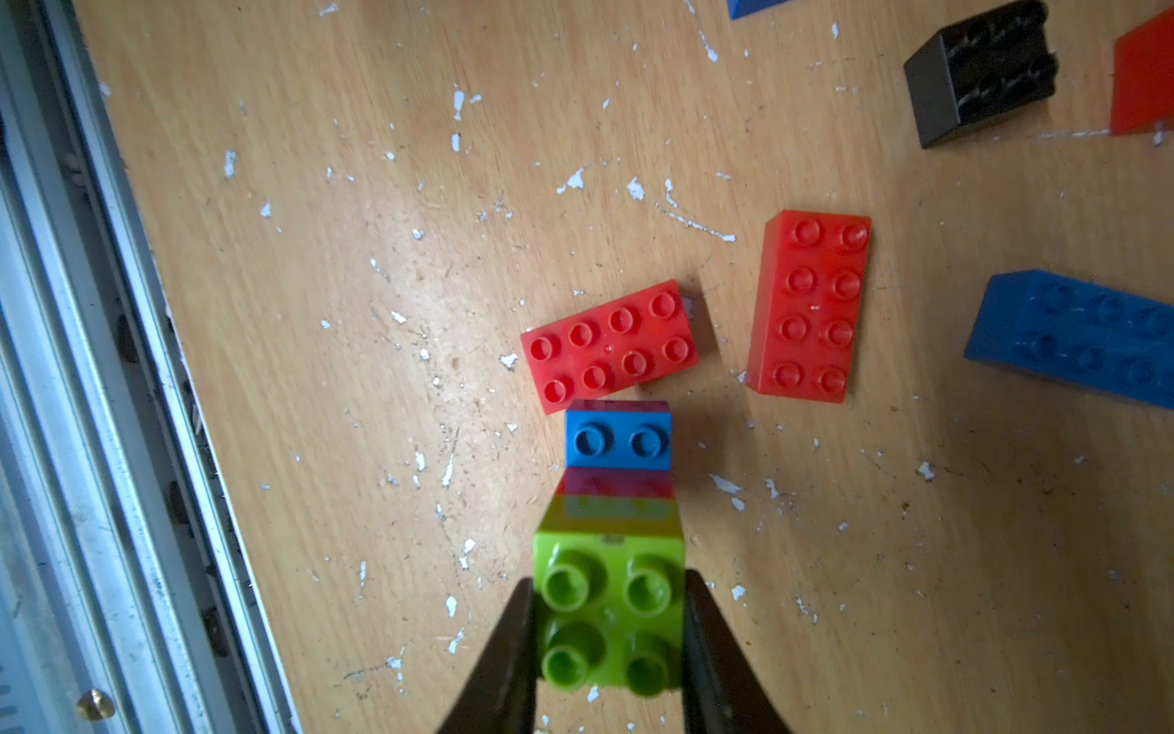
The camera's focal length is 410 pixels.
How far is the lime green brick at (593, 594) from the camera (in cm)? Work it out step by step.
Physical size ≈ 2.8 cm
Edges: (539, 593), (682, 597)
Size in the image = √((682 − 539)² + (597 − 593)²) = 143 px
Distance from the camera = focal length × physical size / size in the image = 410 × 2.8 / 143 = 8.0 cm
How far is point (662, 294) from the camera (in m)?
0.148
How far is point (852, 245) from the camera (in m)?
0.141
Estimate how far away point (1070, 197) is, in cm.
15.3
